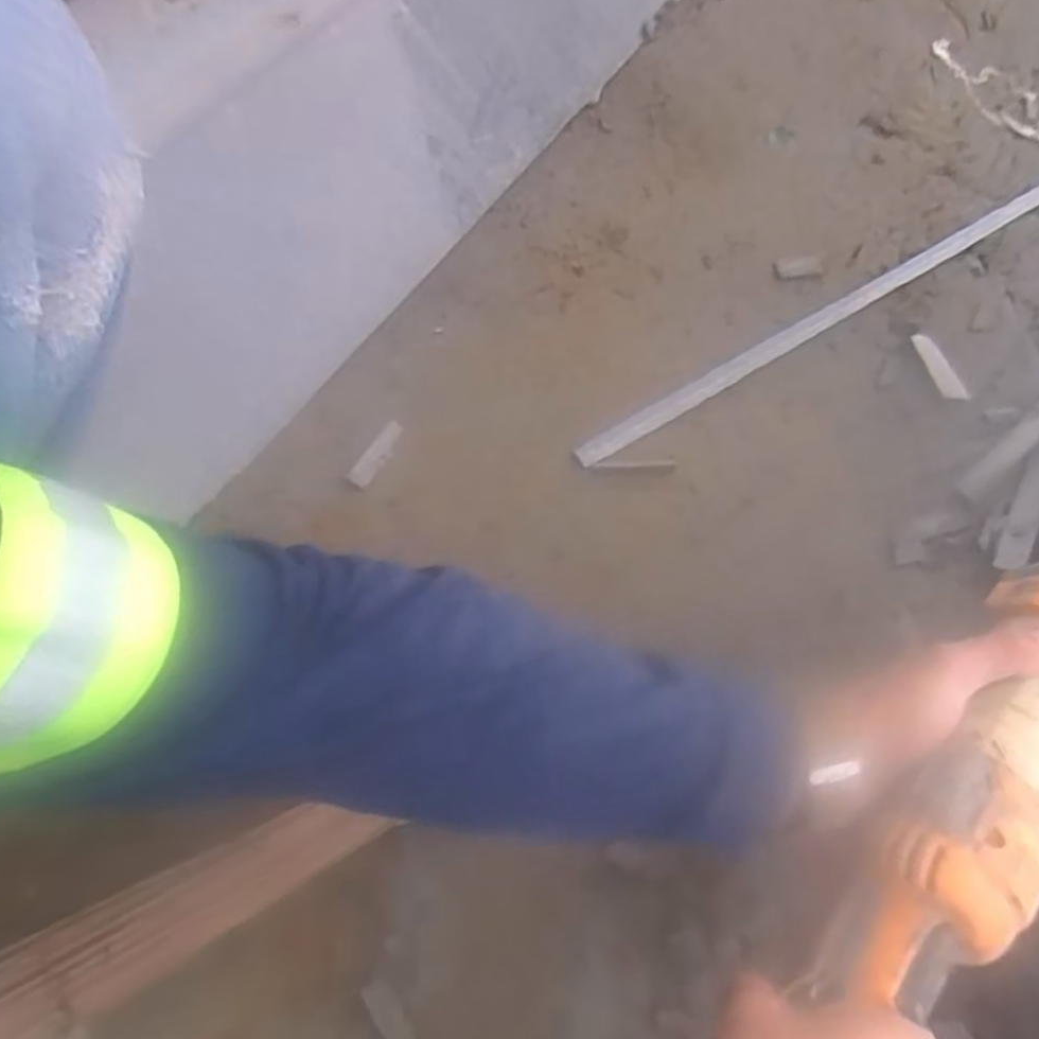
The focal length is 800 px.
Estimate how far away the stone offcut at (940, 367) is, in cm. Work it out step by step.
Edge pixels: (915, 333), (960, 401)
True span ≈ 7.7 cm
Span in pixels = √((960 − 915)² + (401 − 333)²) = 82 px
Depth = focal length × true span ÷ span in pixels = 800 × 7.7 ÷ 82 = 75.1 cm
